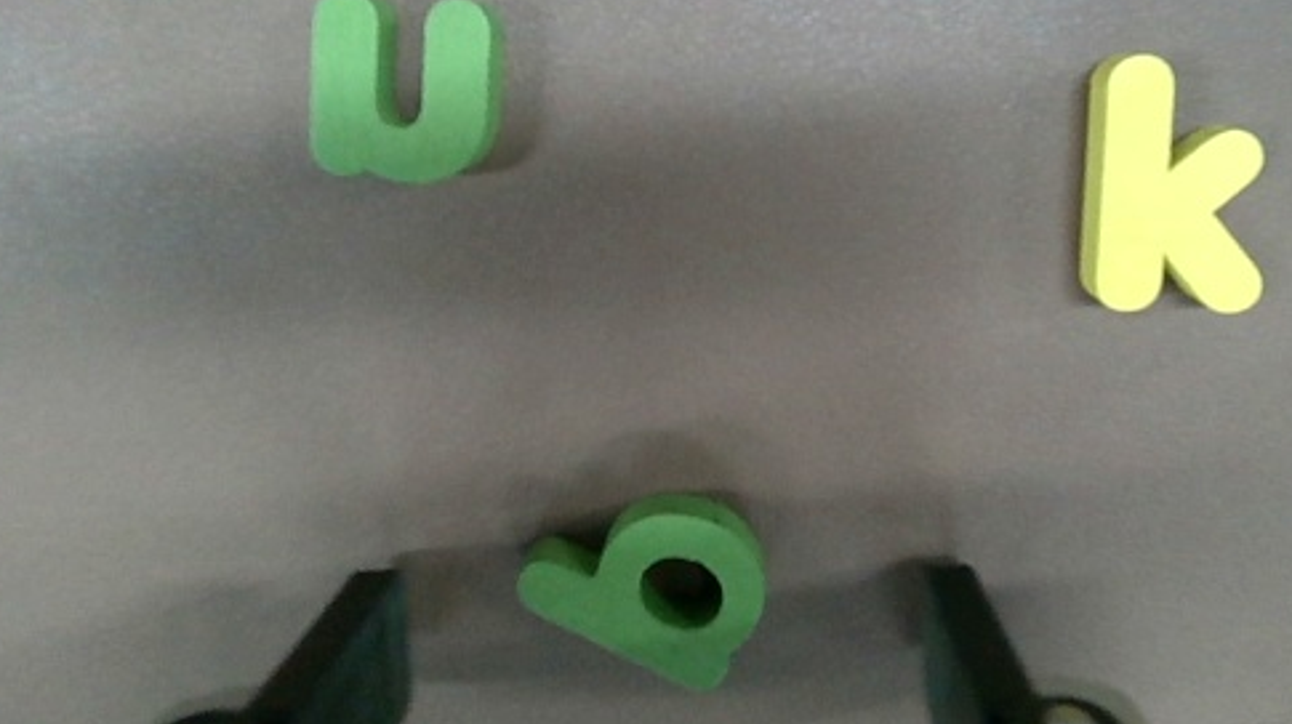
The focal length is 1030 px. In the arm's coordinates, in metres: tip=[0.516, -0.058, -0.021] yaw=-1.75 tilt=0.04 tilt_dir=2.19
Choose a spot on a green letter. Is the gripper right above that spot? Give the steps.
Green letter: at (648, 586)
Spot straight below the gripper: (665, 597)
Error right in the image ≈ -0.001 m
Error up in the image ≈ 0.010 m
Image right, in the arm's axes = (cos(yaw), sin(yaw)) = (cos(-1.75), sin(-1.75)) = (-0.178, -0.984)
Image up, in the arm's axes = (-sin(yaw), cos(yaw)) = (0.984, -0.178)
Move = error right · image right + error up · image up = -0.001 · (-0.178, -0.984) + 0.010 · (0.984, -0.178) = (0.010, -0.001) m
New position = tip + move = (0.516, -0.058) + (0.010, -0.001) = (0.526, -0.059) m
Length of the move = √(0.010² + (-0.001)²) = 0.010 m
Lined up (within 0.02 m)? 0.010 < 0.02, so yes
